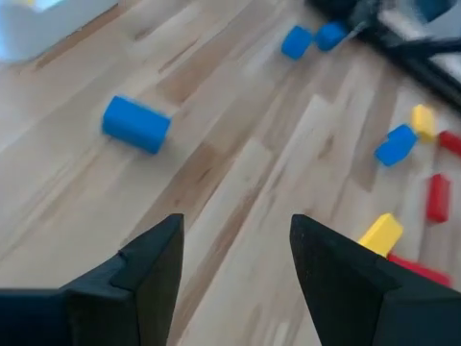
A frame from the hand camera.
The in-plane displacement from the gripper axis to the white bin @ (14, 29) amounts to 19 centimeters left and 9 centimeters up.
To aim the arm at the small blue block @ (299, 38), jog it 12 centimeters right and 9 centimeters up.
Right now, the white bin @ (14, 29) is 30 centimeters from the gripper tips.
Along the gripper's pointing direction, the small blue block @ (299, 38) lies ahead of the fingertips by 41 centimeters.
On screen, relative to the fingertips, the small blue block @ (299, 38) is higher.
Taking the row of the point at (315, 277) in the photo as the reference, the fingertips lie above it.
